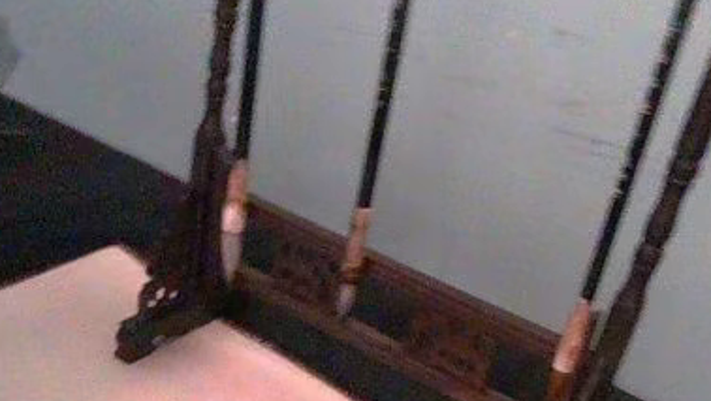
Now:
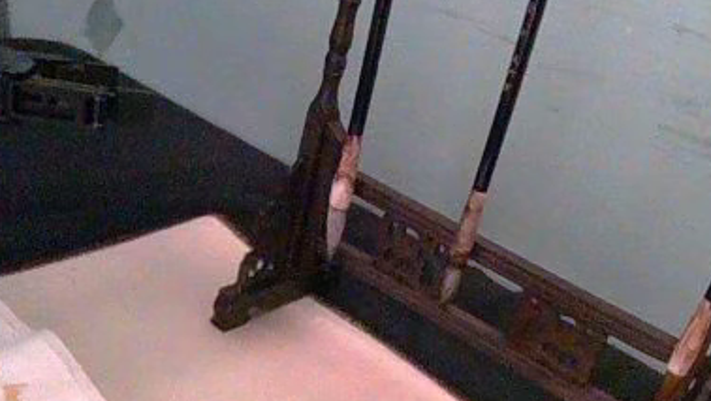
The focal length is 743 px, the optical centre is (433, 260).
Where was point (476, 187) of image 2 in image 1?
[360, 203]
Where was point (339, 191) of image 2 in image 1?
[231, 214]
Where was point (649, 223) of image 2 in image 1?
[547, 221]
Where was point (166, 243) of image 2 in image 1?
[66, 278]
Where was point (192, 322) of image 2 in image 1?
[94, 357]
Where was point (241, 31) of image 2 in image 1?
[138, 55]
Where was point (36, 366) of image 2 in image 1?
out of view
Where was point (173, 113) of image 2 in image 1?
[76, 143]
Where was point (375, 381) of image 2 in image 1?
[283, 400]
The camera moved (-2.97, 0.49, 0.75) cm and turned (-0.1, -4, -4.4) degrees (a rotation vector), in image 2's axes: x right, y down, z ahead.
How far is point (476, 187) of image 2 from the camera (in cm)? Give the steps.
Same point in image 1: (360, 203)
Lens distortion: small
Corrected for the turn = (360, 203) rotated by (0.1, 4, 4.4) degrees = (417, 199)
Disparity in x = 417 - 476 = -59 px
Pixels from centre = 417 - 433 = -16 px
Depth = (focal length * move right - pixels from centre * move ahead) / disparity = (743 * (-2.97) - (-16) * 0.75) / (-59) = (-2206.71 - (-12)) / (-59) = -2194.71 / (-59) = 37.2 cm
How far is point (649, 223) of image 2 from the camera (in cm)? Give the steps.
Same point in image 1: (547, 221)
Lens distortion: small
Corrected for the turn = (547, 221) rotated by (0.1, 4, 4.4) degrees = (603, 230)
Disparity in x = 603 - 649 = -46 px
Pixels from centre = 603 - 433 = 170 px
Depth = (focal length * move right - pixels from centre * move ahead) / disparity = (743 * (-2.97) - 170 * 0.75) / (-46) = (-2206.71 - 127.5) / (-46) = -2334.21 / (-46) = 50.7 cm
